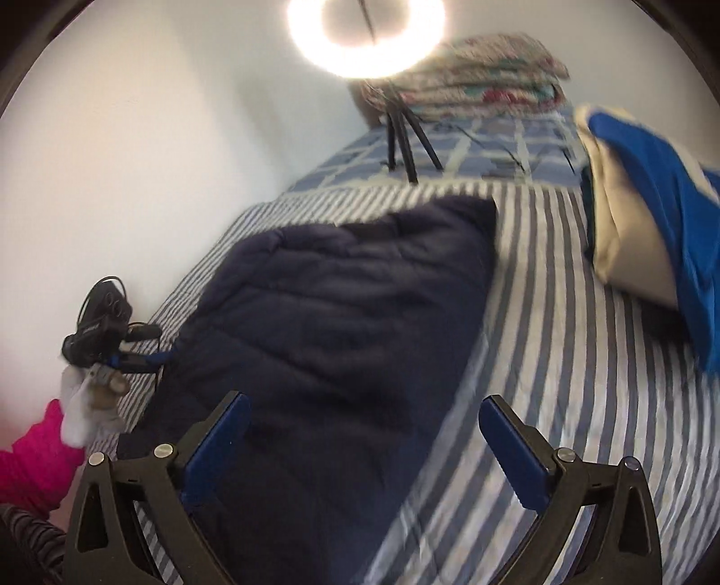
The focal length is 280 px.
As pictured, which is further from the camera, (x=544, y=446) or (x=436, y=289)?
(x=436, y=289)

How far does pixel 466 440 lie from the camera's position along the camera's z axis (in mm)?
174

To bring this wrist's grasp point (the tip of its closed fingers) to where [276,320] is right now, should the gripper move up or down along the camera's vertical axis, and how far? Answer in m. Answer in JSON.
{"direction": "up", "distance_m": 0.030}

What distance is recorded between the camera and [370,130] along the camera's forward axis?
37.10 inches

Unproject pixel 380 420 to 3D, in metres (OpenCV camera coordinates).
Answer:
(0.012, 0.067, 0.162)

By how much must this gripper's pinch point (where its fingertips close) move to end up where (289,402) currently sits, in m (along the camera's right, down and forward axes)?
(-0.049, 0.024, 0.047)

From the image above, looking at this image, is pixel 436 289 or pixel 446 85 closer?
pixel 436 289

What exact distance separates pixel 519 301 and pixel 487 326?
4.3cm

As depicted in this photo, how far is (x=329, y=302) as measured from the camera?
0.220 meters

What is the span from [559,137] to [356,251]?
69.9 centimetres

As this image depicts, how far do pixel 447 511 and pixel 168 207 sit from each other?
67.7 centimetres

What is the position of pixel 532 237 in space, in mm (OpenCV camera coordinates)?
(203, -88, 275)

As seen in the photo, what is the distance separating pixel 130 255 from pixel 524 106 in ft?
3.889

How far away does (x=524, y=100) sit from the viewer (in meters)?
0.592

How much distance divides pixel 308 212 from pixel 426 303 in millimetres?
395

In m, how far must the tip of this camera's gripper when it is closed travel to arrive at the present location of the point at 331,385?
0.054

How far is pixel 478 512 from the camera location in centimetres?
13.7

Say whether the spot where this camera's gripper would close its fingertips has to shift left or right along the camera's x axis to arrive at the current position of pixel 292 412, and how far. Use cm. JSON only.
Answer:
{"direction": "left", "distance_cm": 4.6}

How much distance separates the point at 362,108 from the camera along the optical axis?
2.884 feet

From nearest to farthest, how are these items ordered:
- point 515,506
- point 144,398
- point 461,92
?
point 515,506, point 144,398, point 461,92

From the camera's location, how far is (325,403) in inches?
6.77

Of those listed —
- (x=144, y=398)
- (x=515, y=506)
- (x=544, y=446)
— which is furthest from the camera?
(x=144, y=398)

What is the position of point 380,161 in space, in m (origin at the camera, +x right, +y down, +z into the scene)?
(0.051, -0.374, 0.619)

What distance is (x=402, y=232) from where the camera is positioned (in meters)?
0.264

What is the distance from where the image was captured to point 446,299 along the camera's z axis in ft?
0.672

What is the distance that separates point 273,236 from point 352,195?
0.873 ft
